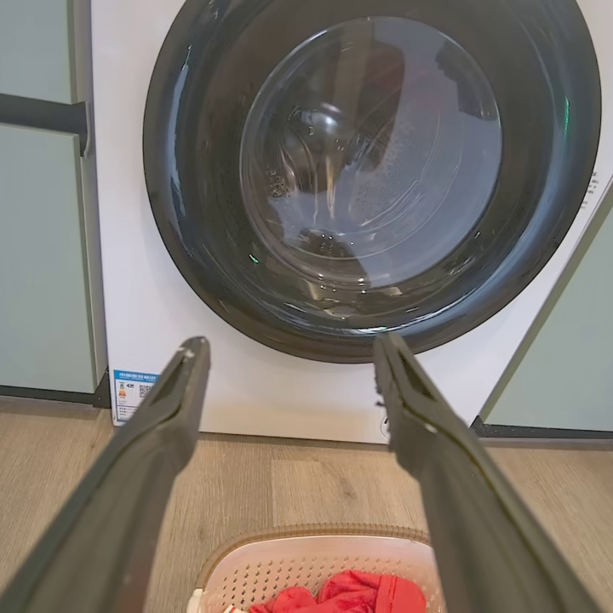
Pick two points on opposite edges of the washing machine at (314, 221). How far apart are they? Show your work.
Physical span ≈ 61.0 cm
Opposite edges: (100, 221), (587, 221)
Span in pixels = 587 - 100 = 487 px
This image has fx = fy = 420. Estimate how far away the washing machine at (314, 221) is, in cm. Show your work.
Distance from the camera = focal length * physical span / span in pixels = 420 * 61.0 / 487 = 52.6 cm
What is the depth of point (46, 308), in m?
0.551
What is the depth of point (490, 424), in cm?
76.6
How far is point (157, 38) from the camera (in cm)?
38.9
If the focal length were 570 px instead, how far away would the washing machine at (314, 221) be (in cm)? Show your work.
Distance from the camera = focal length * physical span / span in pixels = 570 * 61.0 / 487 = 71.4 cm
